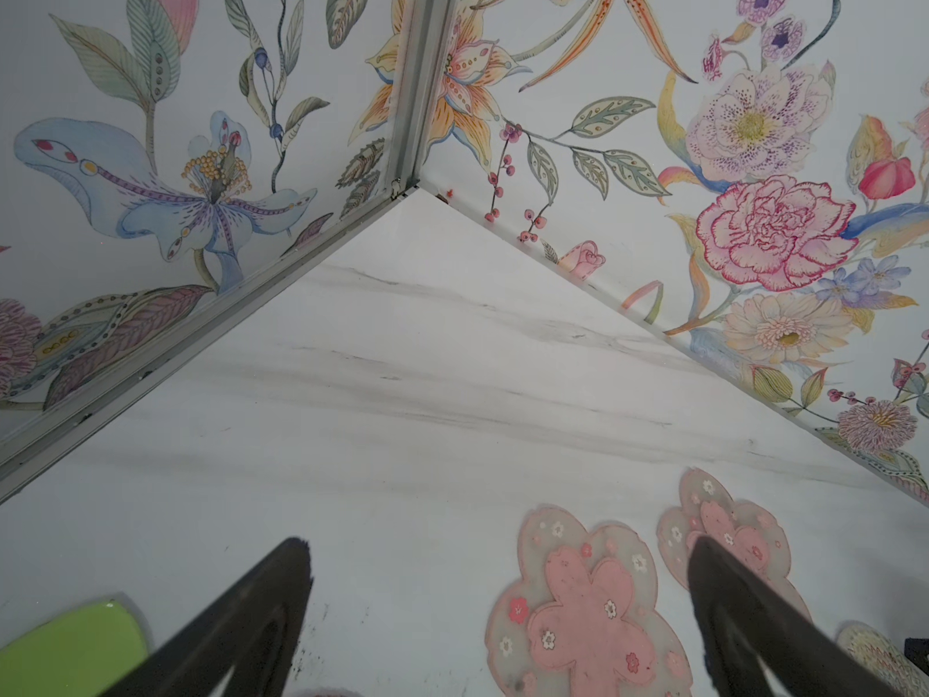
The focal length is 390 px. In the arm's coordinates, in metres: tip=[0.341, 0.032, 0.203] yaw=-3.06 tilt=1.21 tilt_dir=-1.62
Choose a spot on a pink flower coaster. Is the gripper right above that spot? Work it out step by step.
Pink flower coaster: at (580, 637)
Where the gripper would land: (381, 653)
Offset right in the image: about 0.135 m
Offset up in the image: about 0.011 m
Image right, in the arm's axes = (cos(yaw), sin(yaw)) = (cos(-3.06), sin(-3.06)) = (-0.997, -0.082)
Image up, in the arm's axes = (-sin(yaw), cos(yaw)) = (0.082, -0.997)
Move = offset right * image right + offset up * image up = 0.135 * (-0.997, -0.082) + 0.011 * (0.082, -0.997) = (-0.134, -0.022) m
New position = tip + move = (0.341, 0.032) + (-0.134, -0.022) = (0.207, 0.010) m
Length of the move = sqrt((-0.134)^2 + (-0.022)^2) = 0.136 m
Lined up (within 0.02 m)? 0.136 >= 0.02, so no
